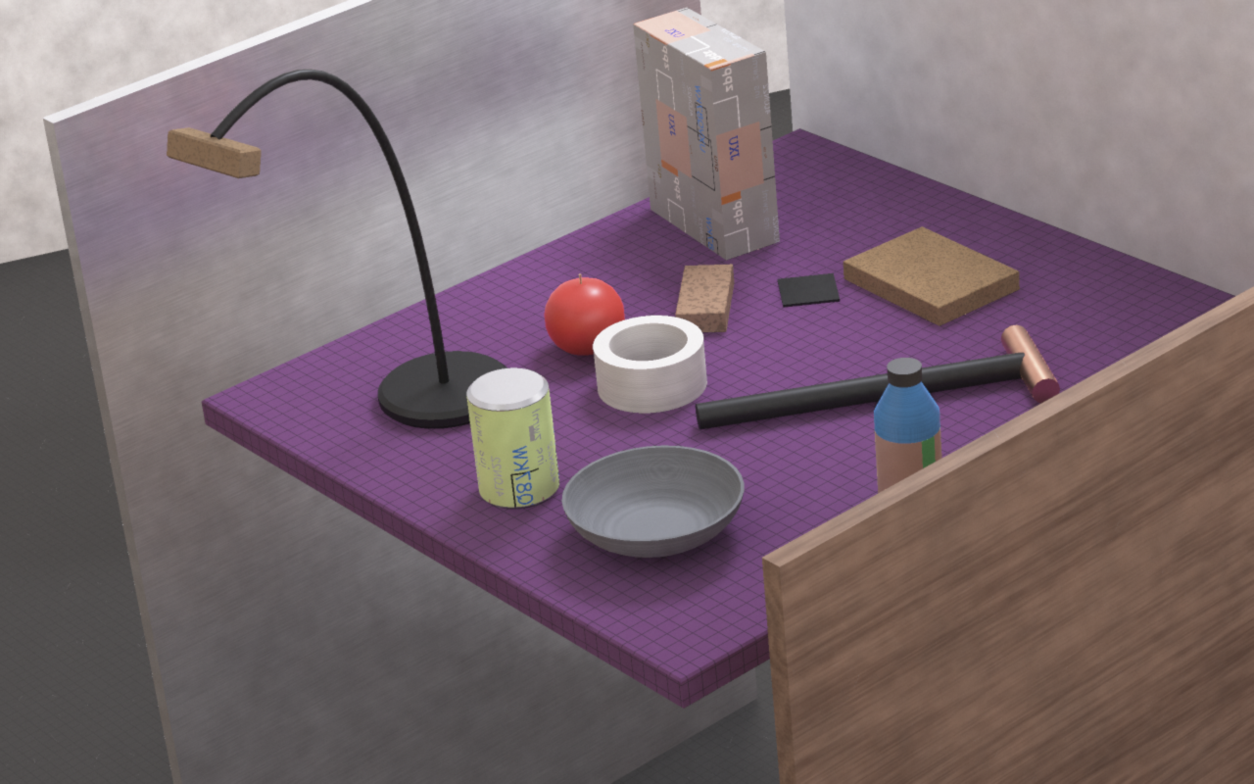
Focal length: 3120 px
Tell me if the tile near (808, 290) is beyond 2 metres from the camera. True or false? True.
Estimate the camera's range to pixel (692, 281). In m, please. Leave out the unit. 3.14
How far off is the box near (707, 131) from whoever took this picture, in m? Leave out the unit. 3.17
